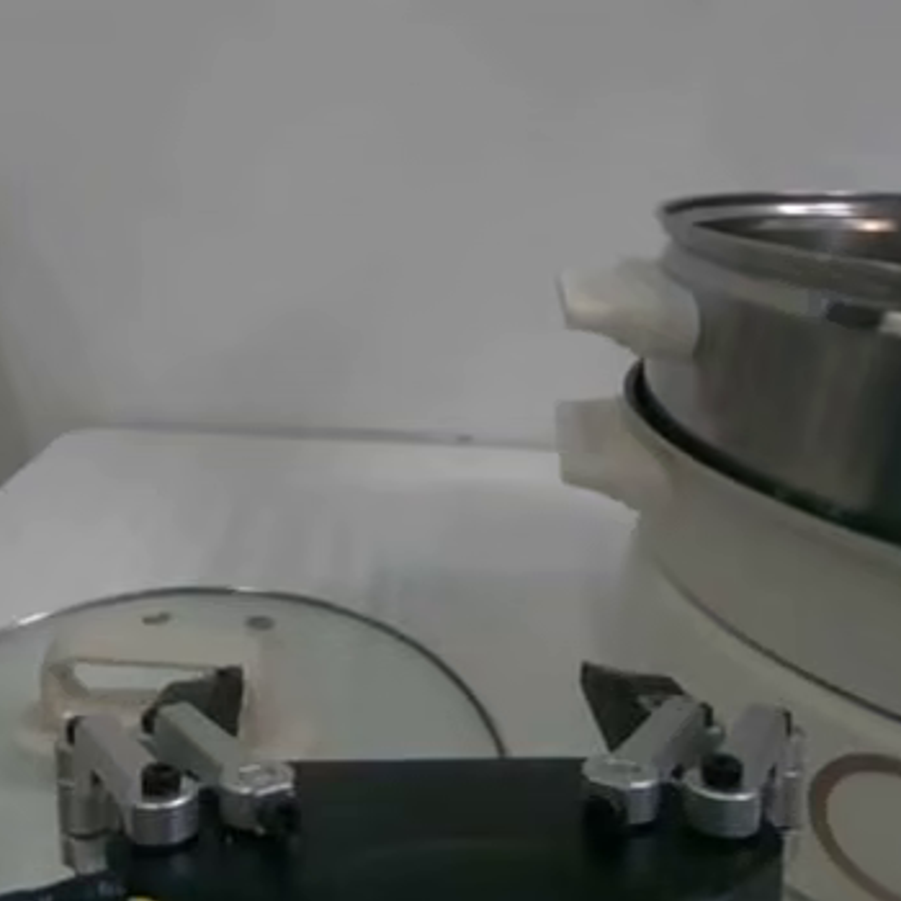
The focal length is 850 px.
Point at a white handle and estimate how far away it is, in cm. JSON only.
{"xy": [624, 299], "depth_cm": 29.6}
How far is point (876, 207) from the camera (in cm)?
39.8
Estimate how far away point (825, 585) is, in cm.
25.6
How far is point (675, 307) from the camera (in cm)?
28.7
